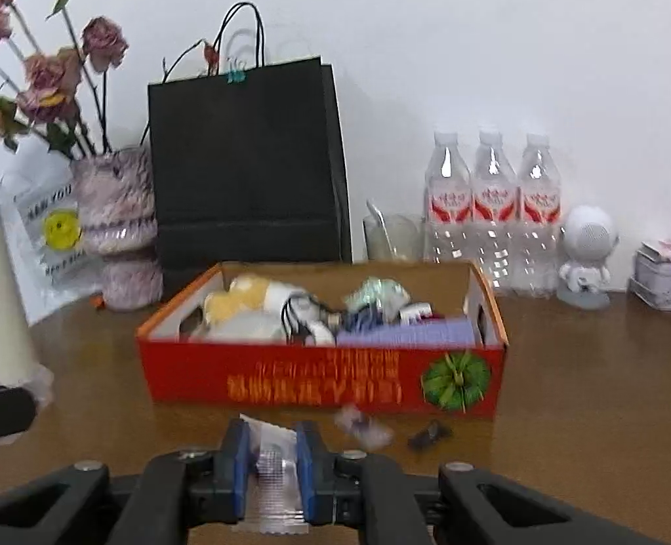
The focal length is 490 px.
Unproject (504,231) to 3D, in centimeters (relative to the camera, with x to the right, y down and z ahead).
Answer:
(22.9, -5.7, 63.2)

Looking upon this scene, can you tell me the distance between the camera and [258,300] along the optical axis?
1.884 ft

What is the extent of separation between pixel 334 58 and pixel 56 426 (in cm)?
58.3

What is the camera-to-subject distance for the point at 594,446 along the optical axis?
1.121ft

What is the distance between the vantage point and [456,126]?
2.135ft

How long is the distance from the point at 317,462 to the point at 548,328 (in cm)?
53.2

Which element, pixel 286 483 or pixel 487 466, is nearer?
pixel 286 483

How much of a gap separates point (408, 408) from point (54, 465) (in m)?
0.313

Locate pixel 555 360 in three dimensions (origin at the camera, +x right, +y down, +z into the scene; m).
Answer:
(0.239, 0.088, 0.481)

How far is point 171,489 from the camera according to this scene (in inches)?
2.90

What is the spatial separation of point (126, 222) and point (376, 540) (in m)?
0.673

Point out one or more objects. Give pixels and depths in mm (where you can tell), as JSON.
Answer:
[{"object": "brown desk", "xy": [599, 435], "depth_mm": 355}, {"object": "red box", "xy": [323, 376], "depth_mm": 402}, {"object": "clear serrated-edge packet", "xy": [274, 474]}]

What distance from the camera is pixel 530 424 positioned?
1.252 feet

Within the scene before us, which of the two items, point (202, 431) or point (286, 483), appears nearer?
point (286, 483)

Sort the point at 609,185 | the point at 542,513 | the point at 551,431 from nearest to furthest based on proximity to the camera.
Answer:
the point at 542,513 → the point at 551,431 → the point at 609,185

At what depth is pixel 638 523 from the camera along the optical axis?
25.5 cm

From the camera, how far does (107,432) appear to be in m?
0.393

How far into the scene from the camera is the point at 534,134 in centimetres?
60.4
